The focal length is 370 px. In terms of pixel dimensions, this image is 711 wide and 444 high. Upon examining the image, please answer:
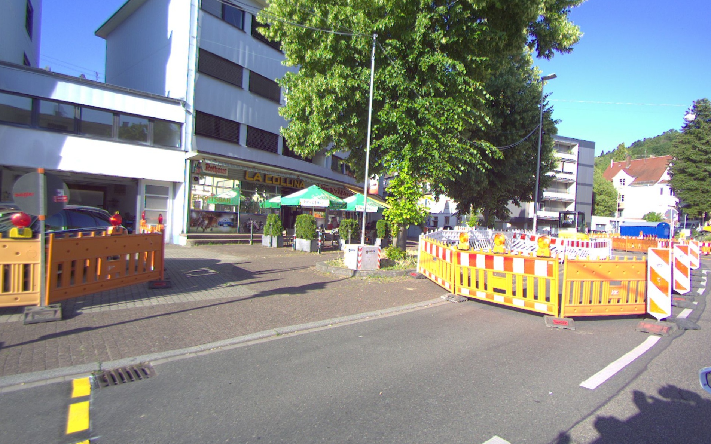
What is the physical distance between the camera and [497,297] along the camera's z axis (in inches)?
278

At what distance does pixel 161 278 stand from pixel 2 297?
8.45 feet

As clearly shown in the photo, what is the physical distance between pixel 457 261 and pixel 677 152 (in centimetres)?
8013

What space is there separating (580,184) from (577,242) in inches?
1812

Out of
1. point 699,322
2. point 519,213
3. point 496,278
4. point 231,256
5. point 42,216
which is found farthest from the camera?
point 519,213

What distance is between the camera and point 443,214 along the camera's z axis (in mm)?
71275

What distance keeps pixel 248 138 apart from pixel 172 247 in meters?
6.77

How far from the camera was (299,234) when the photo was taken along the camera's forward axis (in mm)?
15478

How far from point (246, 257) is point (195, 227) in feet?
19.4

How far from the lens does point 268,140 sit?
19736 mm

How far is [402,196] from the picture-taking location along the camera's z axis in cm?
1166

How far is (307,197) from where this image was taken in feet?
53.5

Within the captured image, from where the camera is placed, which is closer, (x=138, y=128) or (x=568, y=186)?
(x=138, y=128)

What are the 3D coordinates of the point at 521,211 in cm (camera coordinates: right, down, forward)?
(2350, -145, 5176)

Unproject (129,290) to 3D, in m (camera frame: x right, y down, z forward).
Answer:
(-4.18, 1.21, 6.87)

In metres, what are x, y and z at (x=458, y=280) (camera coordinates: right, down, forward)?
(2.66, 1.46, 9.52)

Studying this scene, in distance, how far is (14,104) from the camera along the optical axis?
54.8 ft

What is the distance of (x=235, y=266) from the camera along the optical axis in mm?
10119

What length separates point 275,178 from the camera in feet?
65.5

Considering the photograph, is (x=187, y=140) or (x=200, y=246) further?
(x=187, y=140)

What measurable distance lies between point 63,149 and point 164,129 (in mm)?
4276

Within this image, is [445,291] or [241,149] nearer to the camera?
[445,291]

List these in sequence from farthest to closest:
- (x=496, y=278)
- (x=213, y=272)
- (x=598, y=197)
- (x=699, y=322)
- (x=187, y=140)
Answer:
(x=598, y=197) > (x=187, y=140) > (x=496, y=278) > (x=213, y=272) > (x=699, y=322)
